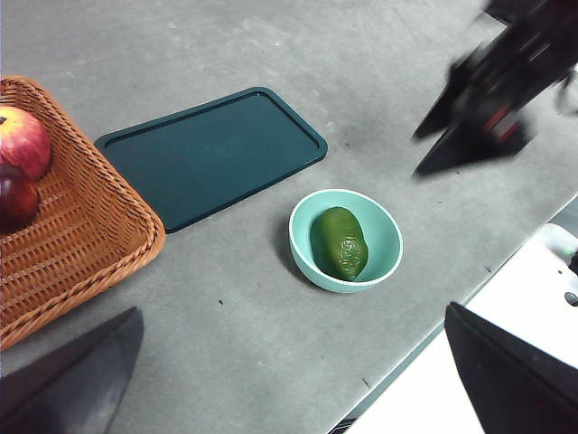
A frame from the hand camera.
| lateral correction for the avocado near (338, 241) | Right. |
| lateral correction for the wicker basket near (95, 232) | Left. |
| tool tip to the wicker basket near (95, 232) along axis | 278 millimetres. |
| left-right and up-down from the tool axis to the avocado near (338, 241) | Right 43 millimetres, down 102 millimetres. |
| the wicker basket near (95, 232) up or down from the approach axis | Down. |
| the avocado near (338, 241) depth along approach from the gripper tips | 285 millimetres. |
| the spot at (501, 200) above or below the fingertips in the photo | Above. |
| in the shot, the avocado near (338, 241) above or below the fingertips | Above. |
